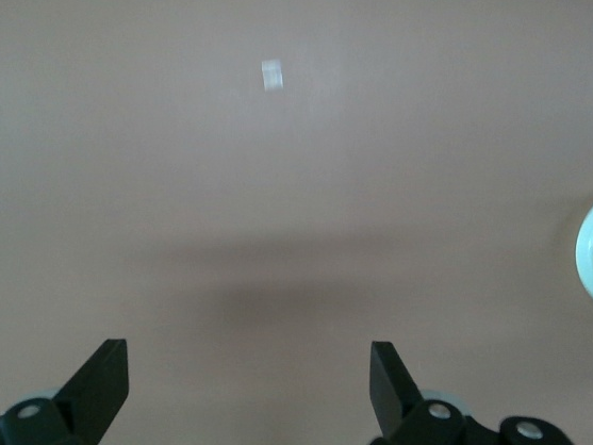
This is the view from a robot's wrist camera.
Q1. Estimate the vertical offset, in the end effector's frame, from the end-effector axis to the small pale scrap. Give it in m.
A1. 0.191 up

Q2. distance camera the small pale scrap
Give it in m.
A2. 0.525

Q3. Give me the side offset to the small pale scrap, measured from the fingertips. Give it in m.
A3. 0.003 right

